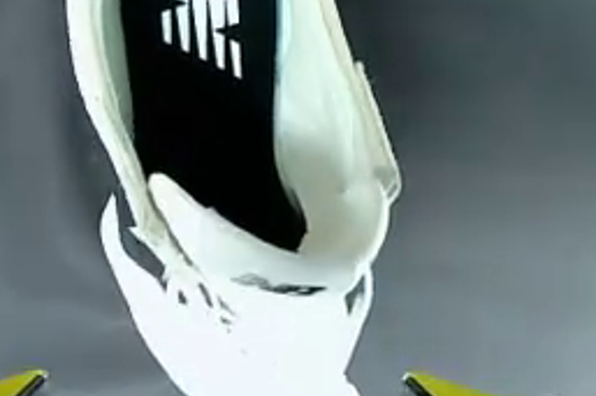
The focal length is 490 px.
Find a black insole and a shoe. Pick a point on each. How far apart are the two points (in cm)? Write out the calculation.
Black insole: at (200, 15), depth ≈ 17.2 cm
Shoe: at (230, 107), depth ≈ 19.0 cm
Gap in the image plane ≈ 3.4 cm
Depth gap = 19.0 − 17.2 = 1.8 cm
Distance = √(gap in the image plane² + depth gap²) = √(3.4² + 1.8²) = 3.8 cm
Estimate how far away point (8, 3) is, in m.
0.193
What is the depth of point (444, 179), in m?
0.261
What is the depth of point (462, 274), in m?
0.291
